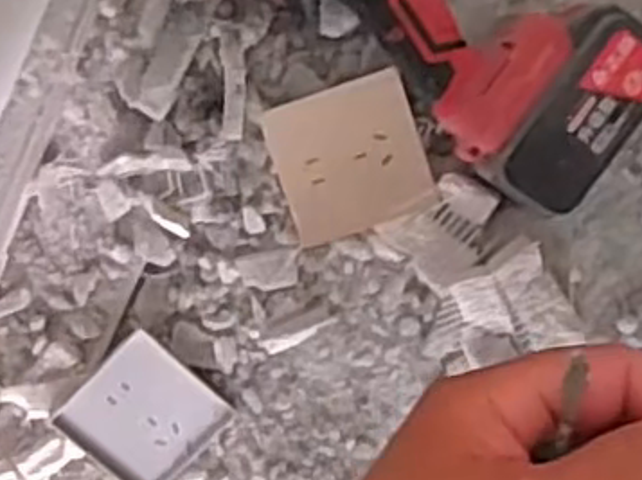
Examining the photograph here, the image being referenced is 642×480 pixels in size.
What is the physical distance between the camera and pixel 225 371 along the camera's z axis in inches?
27.57

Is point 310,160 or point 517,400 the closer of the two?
point 517,400

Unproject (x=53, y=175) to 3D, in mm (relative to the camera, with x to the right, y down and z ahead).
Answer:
(-164, -40, 672)

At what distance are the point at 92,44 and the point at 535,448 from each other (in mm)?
443

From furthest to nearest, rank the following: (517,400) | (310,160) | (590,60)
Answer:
(310,160)
(590,60)
(517,400)

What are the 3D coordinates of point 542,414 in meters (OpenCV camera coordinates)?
(0.057, 0.045, 0.290)

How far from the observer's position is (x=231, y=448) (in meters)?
0.708

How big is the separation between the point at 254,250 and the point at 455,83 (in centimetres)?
16.5

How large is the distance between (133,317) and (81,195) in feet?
0.275

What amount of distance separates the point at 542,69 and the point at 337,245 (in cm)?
16.5

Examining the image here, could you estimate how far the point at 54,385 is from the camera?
2.251 feet

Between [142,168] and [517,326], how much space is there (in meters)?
0.245

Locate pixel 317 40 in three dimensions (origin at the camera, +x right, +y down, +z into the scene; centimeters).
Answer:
(-0.2, -11.8, 66.5)

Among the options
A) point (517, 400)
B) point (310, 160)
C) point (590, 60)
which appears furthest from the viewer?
point (310, 160)

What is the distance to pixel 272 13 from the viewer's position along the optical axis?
657 mm

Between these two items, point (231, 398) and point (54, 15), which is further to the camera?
point (231, 398)

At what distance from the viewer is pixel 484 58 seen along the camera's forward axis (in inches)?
24.02

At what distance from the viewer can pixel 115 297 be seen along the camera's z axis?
68.8 centimetres

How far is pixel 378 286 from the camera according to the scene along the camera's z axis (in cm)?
69.2

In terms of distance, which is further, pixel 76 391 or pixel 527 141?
pixel 76 391

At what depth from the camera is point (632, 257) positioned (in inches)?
27.06

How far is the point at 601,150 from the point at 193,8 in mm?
240

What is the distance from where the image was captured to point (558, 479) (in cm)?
26.2
